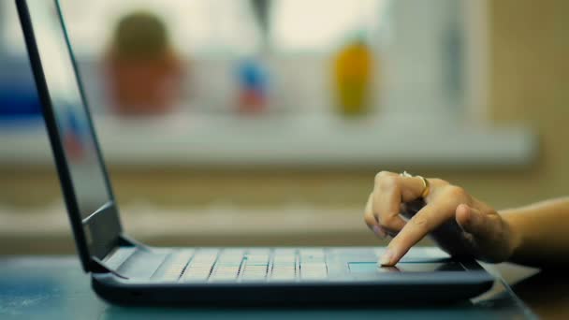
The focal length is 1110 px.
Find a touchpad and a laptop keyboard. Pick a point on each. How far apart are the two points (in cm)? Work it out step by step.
Touchpad: pixel (404, 267), depth ~ 67.7 cm
Laptop keyboard: pixel (246, 266), depth ~ 68.8 cm
Gap across the image ~ 9.6 cm
Depth gap = 68.8 - 67.7 = 1.1 cm
Distance = sqrt(gap across the image**2 + depth gap**2) = sqrt(9.6**2 + 1.1**2) = 9.7 cm
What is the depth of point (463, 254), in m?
0.711
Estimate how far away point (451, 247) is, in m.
0.716
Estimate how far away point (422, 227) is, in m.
0.681
